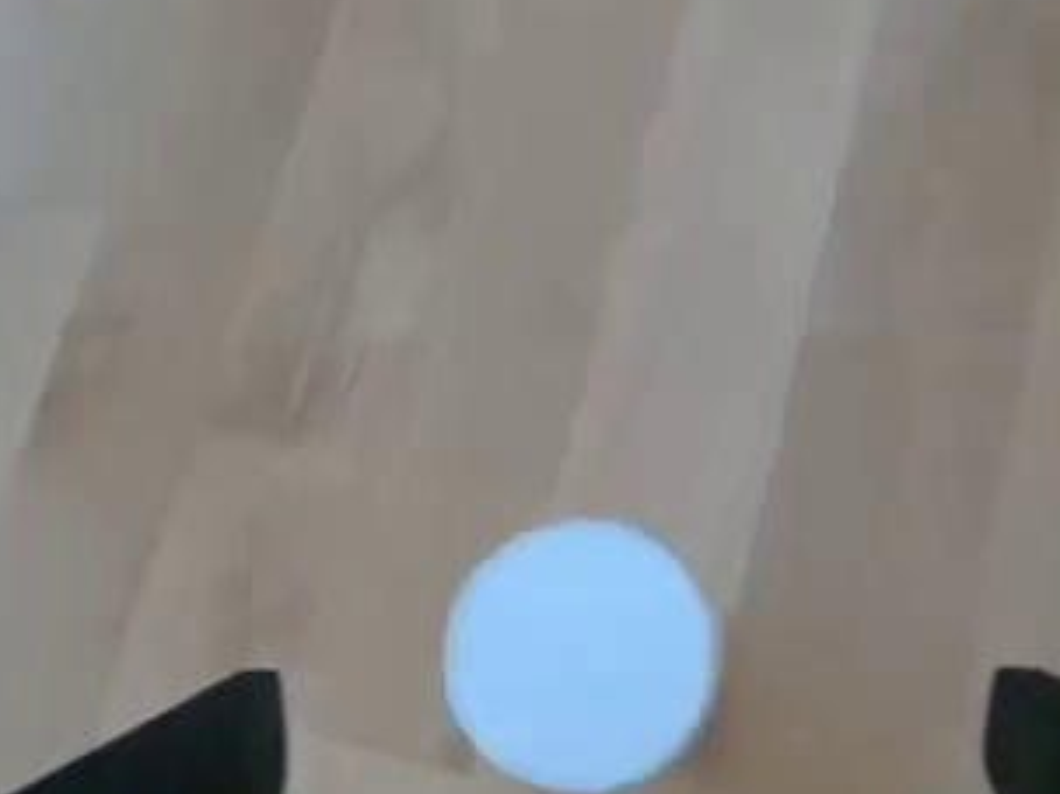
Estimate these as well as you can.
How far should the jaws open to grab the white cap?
4.4 centimetres.
